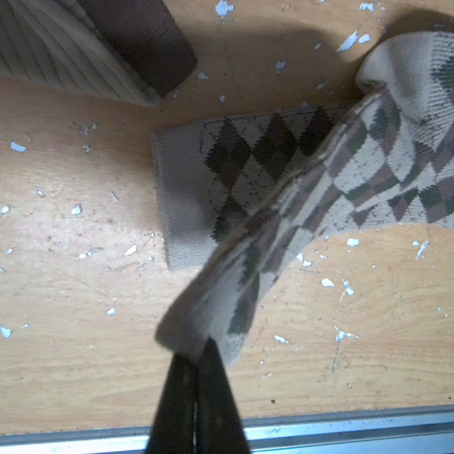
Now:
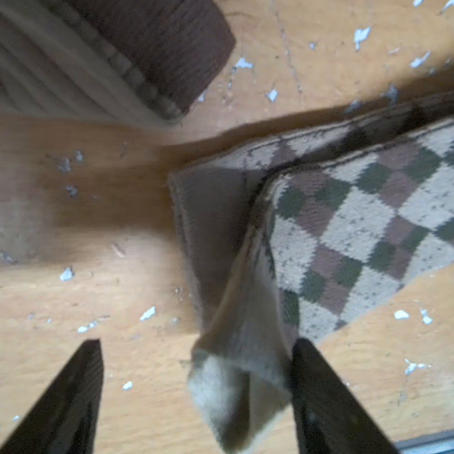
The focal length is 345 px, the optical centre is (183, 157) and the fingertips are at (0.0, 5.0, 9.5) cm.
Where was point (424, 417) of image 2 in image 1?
[358, 389]
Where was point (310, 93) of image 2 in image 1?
[248, 99]
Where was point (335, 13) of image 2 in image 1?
[263, 50]
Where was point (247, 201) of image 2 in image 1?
[203, 161]
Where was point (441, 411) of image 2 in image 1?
[372, 385]
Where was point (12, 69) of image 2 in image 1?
[65, 62]
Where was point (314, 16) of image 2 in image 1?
[248, 51]
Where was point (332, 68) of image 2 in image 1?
[261, 84]
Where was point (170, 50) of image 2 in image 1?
[155, 61]
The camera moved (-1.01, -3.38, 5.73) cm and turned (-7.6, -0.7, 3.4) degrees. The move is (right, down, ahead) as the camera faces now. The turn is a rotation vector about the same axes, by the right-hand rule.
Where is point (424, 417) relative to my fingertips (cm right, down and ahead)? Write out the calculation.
In image 1: (358, 389)
Lens distortion: small
Without the rotation = (358, 389) rotated by (7.6, 0.7, -3.4) degrees = (362, 319)
Disparity in y = 319 - 417 = -98 px
Pixels from centre = 319 - 157 = 162 px
Depth = (focal length × move down - pixels from centre × move ahead) / disparity = (345 × (-3.38) - 162 × 5.73) / (-98) = (-1166.1 - 928.26) / (-98) = -2094.36 / (-98) = 21.4 cm
Right of the camera ≈ 15.0 cm
Down from the camera ≈ 15.2 cm
Offset = (right, down, depth) - fingertips = (15.0, 15.2, 21.4) - (0.0, 5.0, 9.5) = (15.0, 10.2, 11.9) cm
Would closing now pinch that exact spot? no
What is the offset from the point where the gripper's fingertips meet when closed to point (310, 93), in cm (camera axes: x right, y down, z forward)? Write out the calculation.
In image 1: (248, 99)
Lens distortion: small
Without the rotation = (248, 99) rotated by (7.6, 0.7, -3.4) degrees = (250, 46)
Disparity in x = 250 - 310 = -60 px
Pixels from centre = 250 - 183 = 67 px
Depth = (focal length × move right - pixels from centre × move ahead) / disparity = (345 × (-1.01) - 67 × 5.73) / (-60) = (-348.45 - 383.91) / (-60) = -732.36 / (-60) = 12.2 cm
Right of the camera ≈ 4.5 cm
Down from the camera ≈ -2.1 cm
Offset = (right, down, depth) - fingertips = (4.5, -2.1, 12.2) - (0.0, 5.0, 9.5) = (4.5, -7.1, 2.7) cm
Would closing now pinch that exact spot? no
